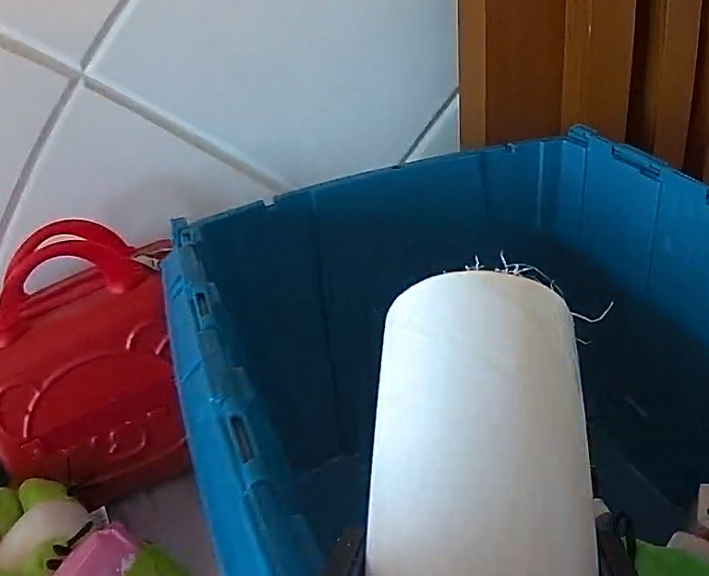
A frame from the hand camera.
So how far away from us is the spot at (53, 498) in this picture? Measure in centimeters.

About 48.6 cm.

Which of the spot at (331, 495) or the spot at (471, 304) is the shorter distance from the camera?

The spot at (471, 304).

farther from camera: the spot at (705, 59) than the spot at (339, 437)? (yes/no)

Yes.

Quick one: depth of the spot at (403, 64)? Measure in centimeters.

About 67.9 cm.

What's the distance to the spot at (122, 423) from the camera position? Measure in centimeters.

About 53.3 cm.

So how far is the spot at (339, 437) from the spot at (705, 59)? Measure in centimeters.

About 72.4 cm.

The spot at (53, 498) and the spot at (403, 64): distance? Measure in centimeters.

About 62.5 cm.

